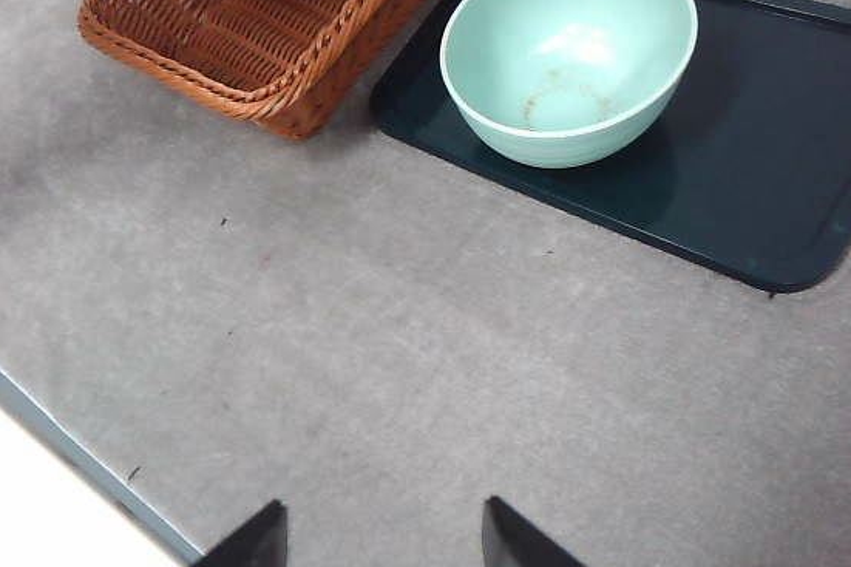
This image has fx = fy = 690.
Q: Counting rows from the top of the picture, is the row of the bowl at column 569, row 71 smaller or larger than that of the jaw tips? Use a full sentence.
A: The row number is smaller for the bowl at column 569, row 71.
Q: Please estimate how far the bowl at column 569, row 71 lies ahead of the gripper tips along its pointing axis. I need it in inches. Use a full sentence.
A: Only counting the approach direction, the bowl at column 569, row 71 is forward of the fingertip plane by 12.4 in.
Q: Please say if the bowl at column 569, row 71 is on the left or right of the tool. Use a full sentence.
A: To reach the bowl at column 569, row 71, the hand has to go right.
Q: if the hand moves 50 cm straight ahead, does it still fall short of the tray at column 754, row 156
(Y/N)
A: N
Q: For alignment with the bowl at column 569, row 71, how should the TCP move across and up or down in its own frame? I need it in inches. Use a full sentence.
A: To center the bowl at column 569, row 71 on the tool axis, the gripper moves 4.1 in to the right and 3.1 in up.
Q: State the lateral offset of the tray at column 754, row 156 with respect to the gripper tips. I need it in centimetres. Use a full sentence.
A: The TCP must translate sideways to align with the tray at column 754, row 156, by 18.5 cm to the right.
